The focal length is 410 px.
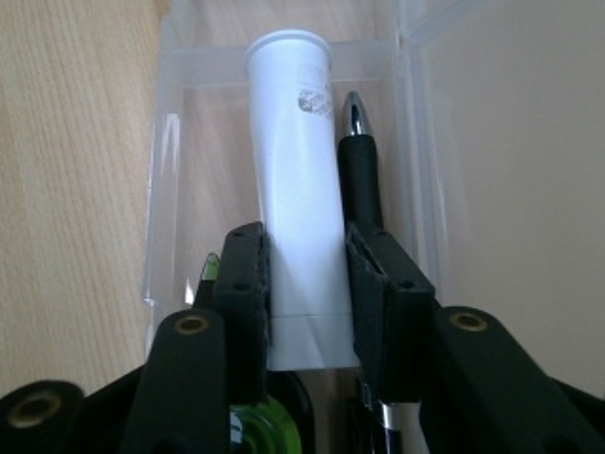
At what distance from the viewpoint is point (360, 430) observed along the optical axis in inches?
4.00

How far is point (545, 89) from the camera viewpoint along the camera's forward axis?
13.9 cm

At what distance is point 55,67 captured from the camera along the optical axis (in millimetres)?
140

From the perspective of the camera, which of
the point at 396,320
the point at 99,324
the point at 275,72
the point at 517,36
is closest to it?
the point at 396,320

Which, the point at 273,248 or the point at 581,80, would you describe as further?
the point at 581,80

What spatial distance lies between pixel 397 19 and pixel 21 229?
5.72 inches

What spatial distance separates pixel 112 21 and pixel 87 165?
5.6cm

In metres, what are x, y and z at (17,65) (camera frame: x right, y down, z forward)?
(-0.103, -0.059, 0.140)

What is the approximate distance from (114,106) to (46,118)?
24 millimetres

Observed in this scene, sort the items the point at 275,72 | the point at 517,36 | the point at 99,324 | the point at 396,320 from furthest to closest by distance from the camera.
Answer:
1. the point at 517,36
2. the point at 99,324
3. the point at 275,72
4. the point at 396,320

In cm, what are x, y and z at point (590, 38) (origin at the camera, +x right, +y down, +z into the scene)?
(9.5, -6.2, 14.3)

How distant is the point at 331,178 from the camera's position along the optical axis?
100 millimetres

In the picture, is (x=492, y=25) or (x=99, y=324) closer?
(x=99, y=324)

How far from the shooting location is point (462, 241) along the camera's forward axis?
0.421 feet

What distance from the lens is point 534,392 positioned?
0.057 meters

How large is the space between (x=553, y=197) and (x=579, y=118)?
0.093ft

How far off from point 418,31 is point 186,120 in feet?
0.279

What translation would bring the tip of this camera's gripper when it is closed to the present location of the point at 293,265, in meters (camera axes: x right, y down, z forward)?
(-0.002, 0.000, -0.019)

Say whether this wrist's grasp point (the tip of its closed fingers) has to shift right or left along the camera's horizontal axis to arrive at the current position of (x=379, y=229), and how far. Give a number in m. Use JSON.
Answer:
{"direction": "right", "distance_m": 0.017}

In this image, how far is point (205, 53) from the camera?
0.137 meters

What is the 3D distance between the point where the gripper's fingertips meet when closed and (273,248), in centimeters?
1.9

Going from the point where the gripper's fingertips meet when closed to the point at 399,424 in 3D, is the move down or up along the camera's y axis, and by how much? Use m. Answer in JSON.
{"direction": "down", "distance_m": 0.035}

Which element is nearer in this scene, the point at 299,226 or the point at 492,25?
the point at 299,226

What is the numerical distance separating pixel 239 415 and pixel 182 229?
58mm

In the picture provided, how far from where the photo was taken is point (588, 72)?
14.0 cm

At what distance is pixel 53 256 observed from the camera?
126 millimetres

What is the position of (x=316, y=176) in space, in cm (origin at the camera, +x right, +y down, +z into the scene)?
(0.3, -1.2, 9.7)
